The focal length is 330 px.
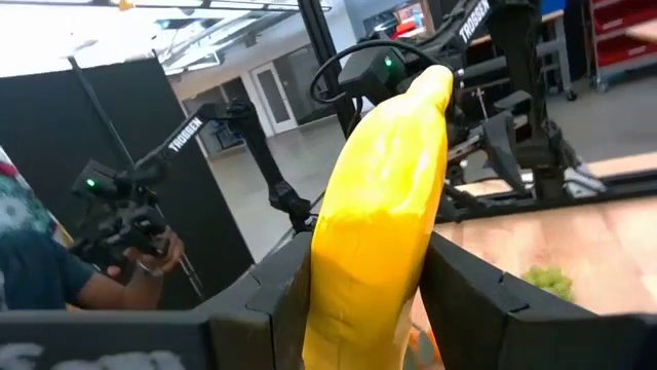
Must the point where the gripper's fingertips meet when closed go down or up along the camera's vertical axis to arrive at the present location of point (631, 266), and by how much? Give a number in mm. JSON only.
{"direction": "down", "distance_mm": 96}

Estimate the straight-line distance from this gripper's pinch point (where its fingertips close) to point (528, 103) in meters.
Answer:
0.298

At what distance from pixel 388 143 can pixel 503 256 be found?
0.588 m

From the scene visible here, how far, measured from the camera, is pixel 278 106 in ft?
17.542

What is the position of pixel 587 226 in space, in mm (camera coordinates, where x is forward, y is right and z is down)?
(572, 449, 70)

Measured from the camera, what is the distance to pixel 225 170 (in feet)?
16.729

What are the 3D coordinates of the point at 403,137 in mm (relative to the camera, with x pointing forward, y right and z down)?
(90, 20, -13)

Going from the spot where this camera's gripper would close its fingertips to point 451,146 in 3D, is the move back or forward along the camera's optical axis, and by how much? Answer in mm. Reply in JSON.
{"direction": "forward", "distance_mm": 231}

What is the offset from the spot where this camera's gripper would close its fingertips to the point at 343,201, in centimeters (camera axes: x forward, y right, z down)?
(-2.1, -0.7, -1.4)

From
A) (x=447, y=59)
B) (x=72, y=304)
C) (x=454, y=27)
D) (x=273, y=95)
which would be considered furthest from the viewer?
(x=273, y=95)

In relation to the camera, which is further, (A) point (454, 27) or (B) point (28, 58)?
(B) point (28, 58)

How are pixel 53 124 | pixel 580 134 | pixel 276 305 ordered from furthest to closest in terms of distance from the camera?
pixel 580 134, pixel 53 124, pixel 276 305

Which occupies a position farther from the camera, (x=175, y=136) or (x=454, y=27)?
(x=175, y=136)

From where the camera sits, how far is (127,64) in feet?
6.373

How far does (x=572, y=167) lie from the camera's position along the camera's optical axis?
2.087 ft

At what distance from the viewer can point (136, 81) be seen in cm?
197.4

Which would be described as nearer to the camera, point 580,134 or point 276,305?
point 276,305

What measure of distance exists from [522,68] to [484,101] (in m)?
3.225

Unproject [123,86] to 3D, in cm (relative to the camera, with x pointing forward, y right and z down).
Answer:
(190.3, -119.6, -57.6)

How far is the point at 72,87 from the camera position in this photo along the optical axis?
164.3 cm

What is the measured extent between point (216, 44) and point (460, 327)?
213.81 inches

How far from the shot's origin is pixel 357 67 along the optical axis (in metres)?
0.361

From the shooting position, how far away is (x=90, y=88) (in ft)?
5.660

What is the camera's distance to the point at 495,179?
828mm

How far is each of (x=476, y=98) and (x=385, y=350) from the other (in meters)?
3.833

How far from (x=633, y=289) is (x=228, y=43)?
17.384 ft

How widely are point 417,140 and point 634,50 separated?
445.9cm
